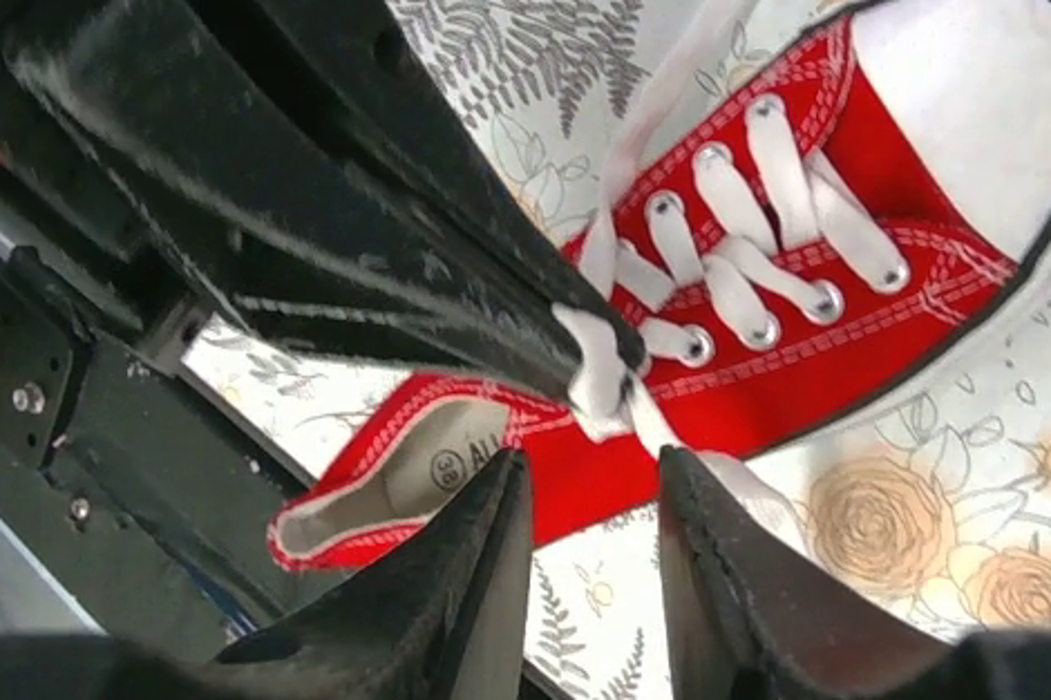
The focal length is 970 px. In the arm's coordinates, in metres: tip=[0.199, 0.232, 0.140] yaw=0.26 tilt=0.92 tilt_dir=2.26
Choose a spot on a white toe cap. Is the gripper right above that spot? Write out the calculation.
White toe cap: at (973, 57)
Going straight down, the gripper lands at: (794, 399)
Offset right in the image ≈ 0.042 m
Offset up in the image ≈ 0.076 m
Image right, in the arm's axes = (cos(yaw), sin(yaw)) = (cos(0.26), sin(0.26)) = (0.966, 0.257)
Image up, in the arm's axes = (-sin(yaw), cos(yaw)) = (-0.257, 0.966)
Move = offset right × image right + offset up × image up = 0.042 × (0.966, 0.257) + 0.076 × (-0.257, 0.966) = (0.021, 0.084) m
Target = tip + move = (0.199, 0.232) + (0.021, 0.084) = (0.220, 0.316) m
Distance to move = √(0.021² + 0.084²) = 0.087 m
Lined up (within 0.02 m)? 0.087 ≥ 0.02, so no
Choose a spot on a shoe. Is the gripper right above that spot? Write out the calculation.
Shoe: at (855, 226)
Going straight down, the gripper lands at: (794, 399)
Offset right in the image ≈ 0.017 m
Offset up in the image ≈ 0.041 m
Image right, in the arm's axes = (cos(yaw), sin(yaw)) = (cos(0.26), sin(0.26)) = (0.966, 0.257)
Image up, in the arm's axes = (-sin(yaw), cos(yaw)) = (-0.257, 0.966)
Move = offset right × image right + offset up × image up = 0.017 × (0.966, 0.257) + 0.041 × (-0.257, 0.966) = (0.006, 0.044) m
Target = tip + move = (0.199, 0.232) + (0.006, 0.044) = (0.205, 0.276) m
Distance to move = √(0.006² + 0.044²) = 0.044 m
Lined up (within 0.02 m)? 0.044 ≥ 0.02, so no
